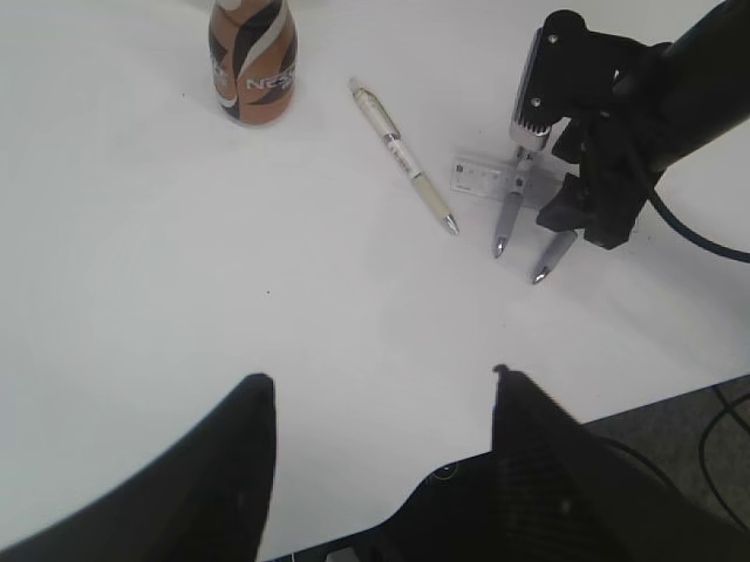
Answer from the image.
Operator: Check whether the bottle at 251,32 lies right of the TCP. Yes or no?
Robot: No.
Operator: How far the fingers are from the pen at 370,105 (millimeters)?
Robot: Roughly 370 millimeters.
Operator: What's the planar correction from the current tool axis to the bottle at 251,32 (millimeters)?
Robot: Left 77 millimeters, then up 76 millimeters.
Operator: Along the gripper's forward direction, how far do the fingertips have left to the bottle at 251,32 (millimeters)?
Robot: Roughly 265 millimeters.
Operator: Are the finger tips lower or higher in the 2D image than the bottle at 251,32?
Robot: Lower.
